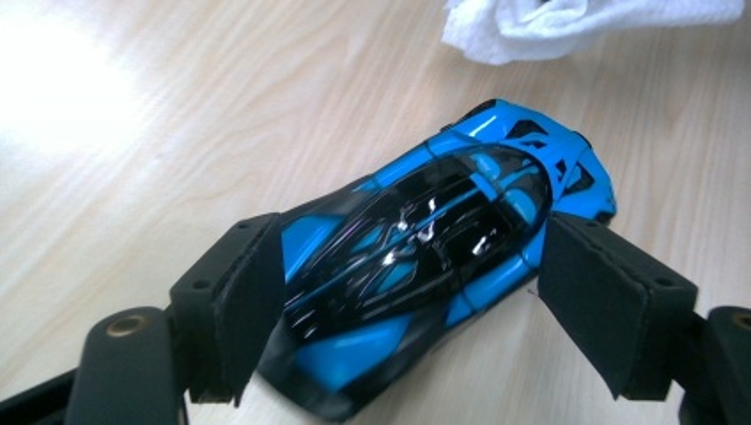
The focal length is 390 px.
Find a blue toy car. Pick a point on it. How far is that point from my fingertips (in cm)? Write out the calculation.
Where the fingertips would meet: pixel (408, 238), depth: about 11.4 cm
Blue toy car: pixel (413, 247), depth: about 12.1 cm
Ahead = object depth - fingertip depth = 12.1 - 11.4 = 0.7 cm
Right of the fingertips: about 0.2 cm
Down from the fingertips: about 0.3 cm
Total distance = sqrt(ahead^2 + right^2 + down^2) = sqrt(0.7^2 + 0.2^2 + 0.3^2) = 0.8 cm
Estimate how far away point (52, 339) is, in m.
0.140
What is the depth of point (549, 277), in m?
0.085
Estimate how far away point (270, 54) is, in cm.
20.5
